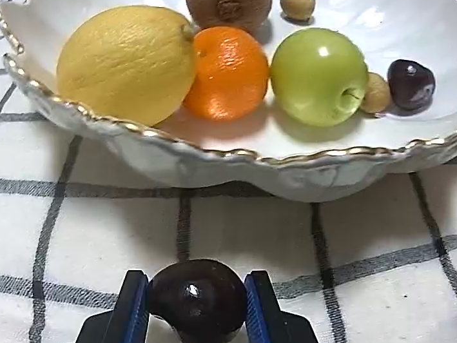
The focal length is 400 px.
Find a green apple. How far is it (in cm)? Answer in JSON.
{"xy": [318, 76], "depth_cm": 16.5}
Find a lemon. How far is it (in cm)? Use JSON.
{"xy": [127, 64], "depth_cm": 13.9}
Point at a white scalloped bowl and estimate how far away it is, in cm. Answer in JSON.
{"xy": [335, 176], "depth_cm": 11.4}
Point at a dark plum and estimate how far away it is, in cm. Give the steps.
Position in the image: (199, 302)
Edges: (166, 267), (236, 332)
Span in pixels = √((236 - 166)² + (332 - 267)²) = 96 px
Real span ≈ 2.8 cm
Distance from the camera = focal length × real span / span in pixels = 400 × 2.8 / 96 = 11.7 cm
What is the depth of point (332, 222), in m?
0.170
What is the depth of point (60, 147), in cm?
20.2
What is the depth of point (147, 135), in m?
0.107
